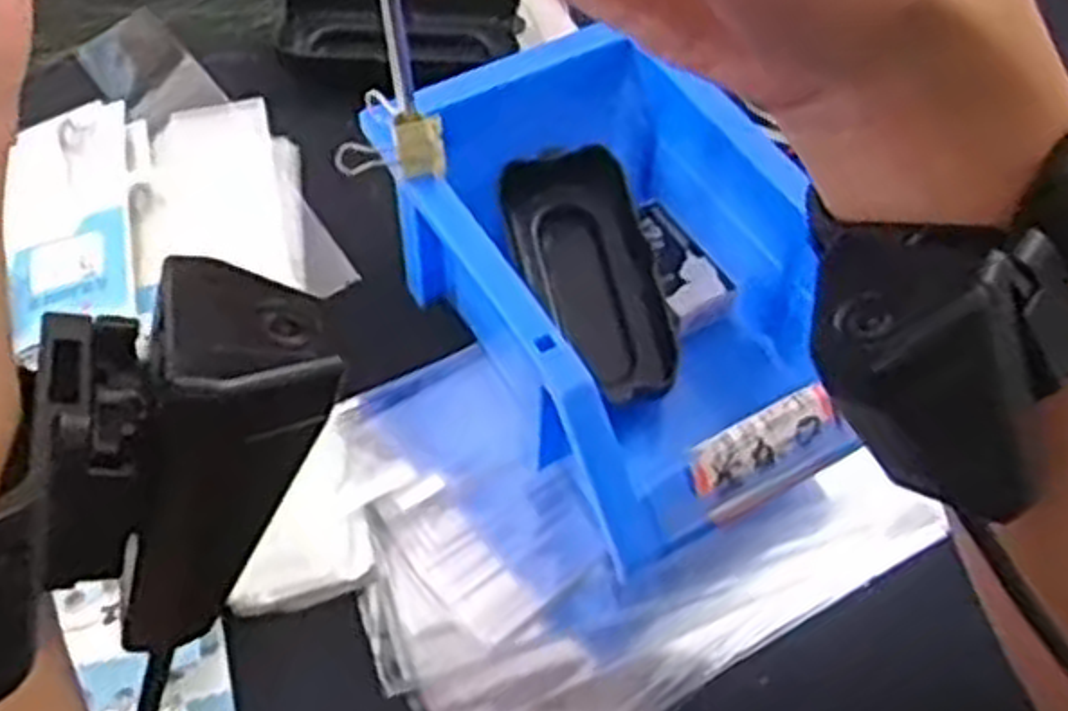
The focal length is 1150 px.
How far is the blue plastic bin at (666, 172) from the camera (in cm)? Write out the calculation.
Endpoints: (509, 55), (757, 499)
True size: about 18.8 cm
Apparent size = sqrt((757 - 509)^2 + (499 - 55)^2) = 509 px
Depth = focal length * true size / apparent size = 1150 * 18.8 / 509 = 42.5 cm
